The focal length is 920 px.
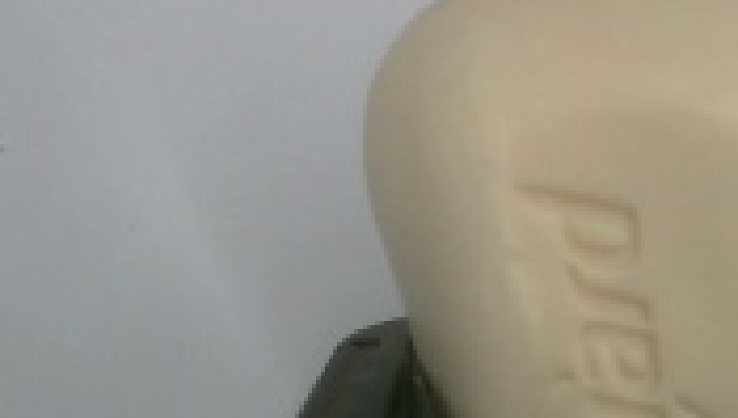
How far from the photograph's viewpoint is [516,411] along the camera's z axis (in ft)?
0.260

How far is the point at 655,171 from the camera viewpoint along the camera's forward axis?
0.077m

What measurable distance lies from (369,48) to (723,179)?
0.338 feet

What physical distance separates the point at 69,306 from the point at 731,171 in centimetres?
12.2

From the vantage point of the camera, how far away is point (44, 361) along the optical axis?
163 millimetres

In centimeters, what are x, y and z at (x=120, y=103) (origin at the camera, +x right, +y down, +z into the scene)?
(-4.2, -1.8, 17.2)

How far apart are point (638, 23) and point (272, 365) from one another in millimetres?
98

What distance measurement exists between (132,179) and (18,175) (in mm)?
19

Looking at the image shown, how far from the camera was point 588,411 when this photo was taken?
7.7 centimetres

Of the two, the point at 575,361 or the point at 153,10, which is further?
the point at 153,10

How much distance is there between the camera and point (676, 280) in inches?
3.01

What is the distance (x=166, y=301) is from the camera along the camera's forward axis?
16.3 centimetres

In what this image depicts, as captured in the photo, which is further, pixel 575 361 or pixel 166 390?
pixel 166 390

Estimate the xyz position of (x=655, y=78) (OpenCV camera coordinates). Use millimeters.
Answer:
(25, -11, 78)

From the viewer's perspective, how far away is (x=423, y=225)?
0.277 ft

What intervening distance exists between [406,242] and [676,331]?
2.6cm

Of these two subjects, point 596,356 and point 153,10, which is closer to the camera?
point 596,356

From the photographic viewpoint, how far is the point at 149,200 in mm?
167

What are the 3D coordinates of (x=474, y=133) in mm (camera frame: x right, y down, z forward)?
(9, -7, 81)

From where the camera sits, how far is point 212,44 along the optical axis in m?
0.173

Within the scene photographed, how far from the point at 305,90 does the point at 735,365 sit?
4.28 inches
